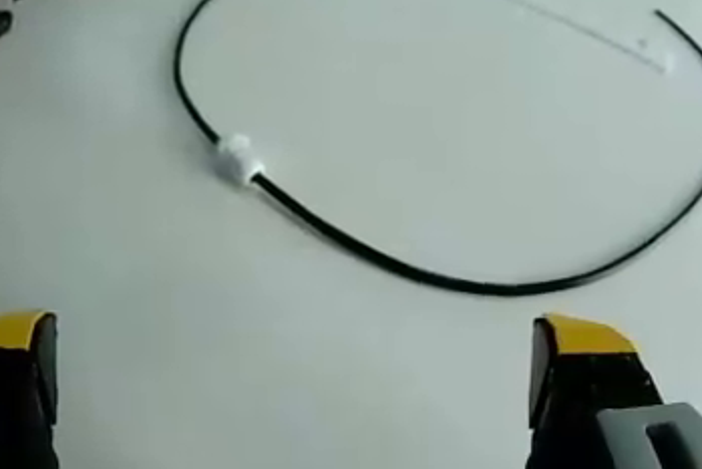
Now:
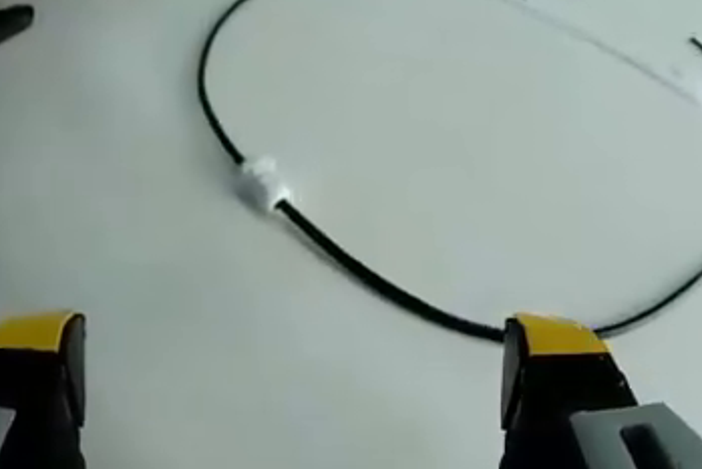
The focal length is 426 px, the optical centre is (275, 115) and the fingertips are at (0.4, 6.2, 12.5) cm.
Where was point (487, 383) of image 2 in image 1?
[487, 355]
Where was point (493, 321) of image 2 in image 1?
[472, 274]
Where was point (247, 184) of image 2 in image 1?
[224, 162]
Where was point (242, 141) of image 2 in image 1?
[218, 123]
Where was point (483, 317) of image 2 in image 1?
[461, 271]
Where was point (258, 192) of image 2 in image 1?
[234, 168]
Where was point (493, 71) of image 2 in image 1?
[459, 49]
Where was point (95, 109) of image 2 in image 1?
[76, 103]
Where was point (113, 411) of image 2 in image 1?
[96, 410]
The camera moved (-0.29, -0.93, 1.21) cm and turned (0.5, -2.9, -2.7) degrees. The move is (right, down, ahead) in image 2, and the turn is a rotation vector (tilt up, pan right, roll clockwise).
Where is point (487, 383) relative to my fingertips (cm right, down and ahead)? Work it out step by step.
In image 1: (487, 355)
Lens distortion: too large to triangulate
Depth: about 14.3 cm
Right of the camera: about 9.3 cm
Down from the camera: about 11.8 cm
From the fingertips = (right, down, depth) - fingertips = (9.3, 11.8, 14.3) - (0.4, 6.2, 12.5) = (8.9, 5.6, 1.8) cm
Between the fingers? no
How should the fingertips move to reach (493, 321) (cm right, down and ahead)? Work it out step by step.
In image 1: (472, 274)
Lens distortion: too large to triangulate
Depth: about 16.5 cm
Right of the camera: about 10.3 cm
Down from the camera: about 9.7 cm
From the fingertips = (right, down, depth) - fingertips = (10.3, 9.7, 16.5) - (0.4, 6.2, 12.5) = (9.9, 3.5, 4.0) cm
Between the fingers? no
